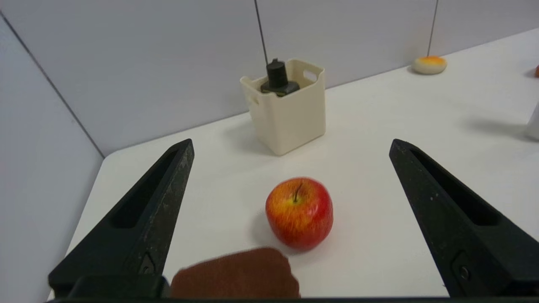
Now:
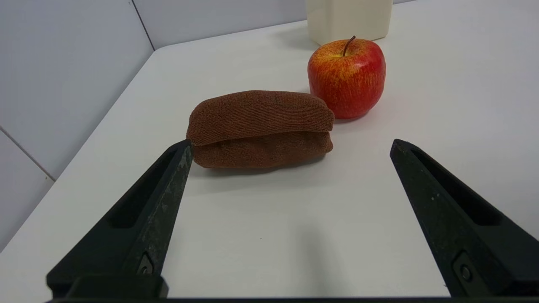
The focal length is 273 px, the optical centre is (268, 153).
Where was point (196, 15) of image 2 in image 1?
[143, 120]
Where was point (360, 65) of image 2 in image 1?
[312, 215]
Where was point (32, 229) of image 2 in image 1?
out of view
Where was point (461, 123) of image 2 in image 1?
[400, 243]
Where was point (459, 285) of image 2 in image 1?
on the gripper
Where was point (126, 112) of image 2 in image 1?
hidden
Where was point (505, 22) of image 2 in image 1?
[414, 112]
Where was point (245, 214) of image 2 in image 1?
out of view
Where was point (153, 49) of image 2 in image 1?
[102, 156]
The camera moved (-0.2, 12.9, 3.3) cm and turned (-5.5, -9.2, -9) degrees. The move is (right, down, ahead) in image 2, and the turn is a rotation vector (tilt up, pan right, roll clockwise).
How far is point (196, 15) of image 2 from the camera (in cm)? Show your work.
In image 1: (143, 120)
Lens distortion: small
Corrected for the turn = (143, 120) rotated by (5.5, 9.2, 9) degrees = (199, 80)
Shift in y = 80 - 15 = 65 px
Pixels from centre = 80 - 153 = -73 px
Depth = (focal length · move down - pixels from centre · move ahead) / shift = (273 · 12.9 - (-73) · 3.3) / 65 = (3521.7 - (-240.9)) / 65 = 3762.6 / 65 = 57.9 cm
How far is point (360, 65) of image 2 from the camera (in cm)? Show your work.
In image 1: (312, 215)
Lens distortion: small
Corrected for the turn = (312, 215) rotated by (5.5, 9.2, 9) degrees = (349, 199)
Shift in y = 199 - 65 = 134 px
Pixels from centre = 199 - 153 = 46 px
Depth = (focal length · move down - pixels from centre · move ahead) / shift = (273 · 12.9 - 46 · 3.3) / 134 = (3521.7 - 151.8) / 134 = 3369.9 / 134 = 25.1 cm
